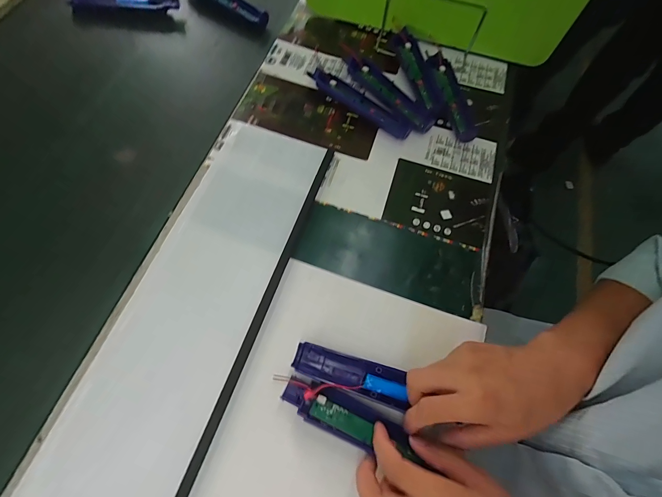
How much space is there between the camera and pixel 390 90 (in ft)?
1.642

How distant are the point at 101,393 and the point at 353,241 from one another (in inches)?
11.54

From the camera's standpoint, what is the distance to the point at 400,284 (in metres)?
0.393

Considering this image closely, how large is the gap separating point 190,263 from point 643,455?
39.8cm

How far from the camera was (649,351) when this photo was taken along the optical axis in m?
0.258

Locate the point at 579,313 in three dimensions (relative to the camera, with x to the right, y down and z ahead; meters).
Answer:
(0.250, 0.066, 0.339)

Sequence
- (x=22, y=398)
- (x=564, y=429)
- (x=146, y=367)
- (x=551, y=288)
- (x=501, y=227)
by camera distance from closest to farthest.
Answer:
1. (x=564, y=429)
2. (x=146, y=367)
3. (x=22, y=398)
4. (x=501, y=227)
5. (x=551, y=288)

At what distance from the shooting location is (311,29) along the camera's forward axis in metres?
0.578

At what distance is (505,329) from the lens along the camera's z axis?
505 mm

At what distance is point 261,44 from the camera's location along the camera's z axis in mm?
584

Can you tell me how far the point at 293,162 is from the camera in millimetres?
449

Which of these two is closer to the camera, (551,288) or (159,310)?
(159,310)

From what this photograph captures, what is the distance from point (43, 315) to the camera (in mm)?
444

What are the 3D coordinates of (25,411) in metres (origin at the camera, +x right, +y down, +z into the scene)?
(-0.357, 0.190, 0.395)

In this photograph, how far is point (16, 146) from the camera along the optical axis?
43.0cm

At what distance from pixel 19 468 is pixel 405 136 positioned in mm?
553

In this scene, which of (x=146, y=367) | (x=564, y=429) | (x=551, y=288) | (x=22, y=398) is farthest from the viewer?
(x=551, y=288)

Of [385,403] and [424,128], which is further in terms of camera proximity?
[424,128]

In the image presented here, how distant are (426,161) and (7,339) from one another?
1.909 ft

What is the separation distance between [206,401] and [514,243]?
3.728 ft

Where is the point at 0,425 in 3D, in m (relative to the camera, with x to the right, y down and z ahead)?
(-0.369, 0.197, 0.376)

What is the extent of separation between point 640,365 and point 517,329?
25.1 centimetres
